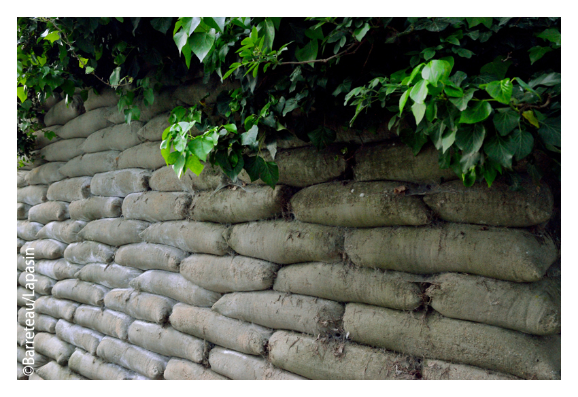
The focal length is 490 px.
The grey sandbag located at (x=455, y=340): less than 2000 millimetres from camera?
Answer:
yep
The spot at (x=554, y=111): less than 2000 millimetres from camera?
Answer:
yep
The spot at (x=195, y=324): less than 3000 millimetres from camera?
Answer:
yep
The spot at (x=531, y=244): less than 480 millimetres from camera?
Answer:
nope
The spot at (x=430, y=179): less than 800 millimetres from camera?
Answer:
nope
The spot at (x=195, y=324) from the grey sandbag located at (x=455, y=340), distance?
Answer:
31.9 inches
